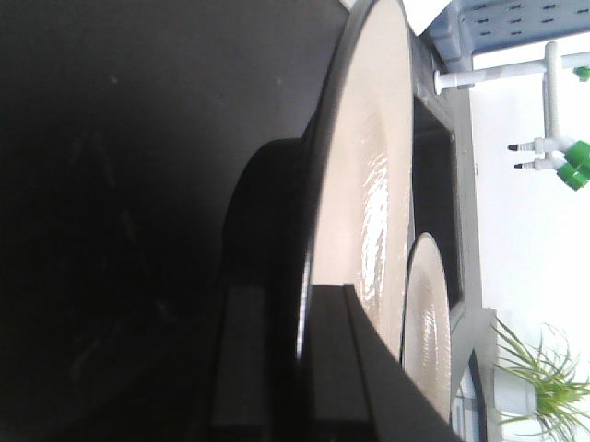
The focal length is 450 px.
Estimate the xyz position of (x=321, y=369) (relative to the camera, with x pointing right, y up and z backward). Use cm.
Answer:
(0.6, -2.8, -7.7)

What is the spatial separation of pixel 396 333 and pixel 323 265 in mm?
114

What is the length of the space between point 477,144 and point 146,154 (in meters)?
1.289

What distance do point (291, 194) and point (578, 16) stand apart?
0.936 meters

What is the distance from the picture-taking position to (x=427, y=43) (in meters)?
0.743

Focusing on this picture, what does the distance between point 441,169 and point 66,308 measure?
91.6 cm

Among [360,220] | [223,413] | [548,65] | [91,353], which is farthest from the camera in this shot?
[548,65]

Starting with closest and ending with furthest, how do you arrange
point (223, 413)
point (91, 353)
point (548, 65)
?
point (223, 413) < point (91, 353) < point (548, 65)

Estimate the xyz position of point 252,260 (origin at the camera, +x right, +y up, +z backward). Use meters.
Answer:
(-0.010, -0.018, -0.137)

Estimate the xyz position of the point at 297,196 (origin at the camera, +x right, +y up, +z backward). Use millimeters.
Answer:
(3, 1, -96)

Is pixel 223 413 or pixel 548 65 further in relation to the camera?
pixel 548 65

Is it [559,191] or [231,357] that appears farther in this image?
[559,191]

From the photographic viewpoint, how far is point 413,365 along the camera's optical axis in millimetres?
408

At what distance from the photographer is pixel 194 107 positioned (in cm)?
23.6

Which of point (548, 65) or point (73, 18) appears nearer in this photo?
point (73, 18)

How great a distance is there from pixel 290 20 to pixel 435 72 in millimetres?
539

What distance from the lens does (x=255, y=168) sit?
17.7 cm

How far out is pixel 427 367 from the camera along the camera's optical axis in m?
0.432

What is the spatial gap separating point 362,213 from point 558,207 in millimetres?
1168

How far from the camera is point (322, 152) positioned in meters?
0.099

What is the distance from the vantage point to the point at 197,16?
235 millimetres

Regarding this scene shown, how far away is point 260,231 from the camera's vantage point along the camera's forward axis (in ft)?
0.498

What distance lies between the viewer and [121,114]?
0.640 ft
